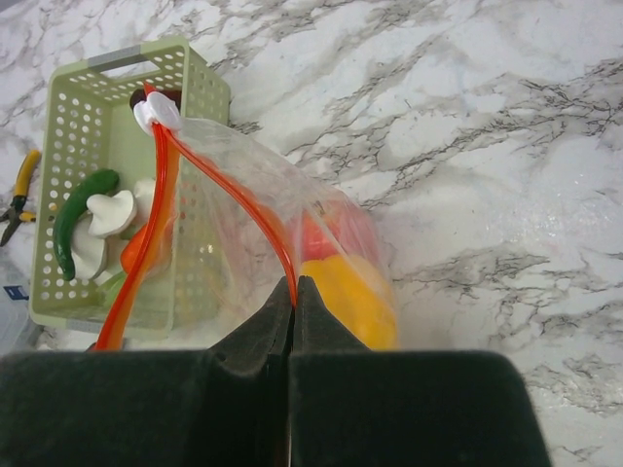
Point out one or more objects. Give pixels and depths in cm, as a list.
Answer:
- green chilli (77, 217): 42.8 cm

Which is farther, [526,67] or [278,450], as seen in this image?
[526,67]

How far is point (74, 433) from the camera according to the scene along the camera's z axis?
0.097ft

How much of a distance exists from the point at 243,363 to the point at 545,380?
12.36 inches

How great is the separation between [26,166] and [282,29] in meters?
0.437

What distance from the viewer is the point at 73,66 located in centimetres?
43.0

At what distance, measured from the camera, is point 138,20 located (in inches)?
20.47

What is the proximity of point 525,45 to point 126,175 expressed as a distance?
468mm

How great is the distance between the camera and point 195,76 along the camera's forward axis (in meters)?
0.382

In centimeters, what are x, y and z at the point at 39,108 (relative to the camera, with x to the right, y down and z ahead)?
(-42.8, -19.8, 58.8)

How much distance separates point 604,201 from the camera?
0.295 meters

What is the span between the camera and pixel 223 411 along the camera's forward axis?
43 mm

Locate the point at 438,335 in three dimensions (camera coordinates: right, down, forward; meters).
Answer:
(0.109, 0.087, 0.333)

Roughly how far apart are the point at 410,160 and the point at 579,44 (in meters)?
0.162

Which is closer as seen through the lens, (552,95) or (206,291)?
(552,95)

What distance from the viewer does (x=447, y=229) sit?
33.9 centimetres

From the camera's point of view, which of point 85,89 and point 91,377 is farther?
point 85,89

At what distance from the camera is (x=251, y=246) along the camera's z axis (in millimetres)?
415
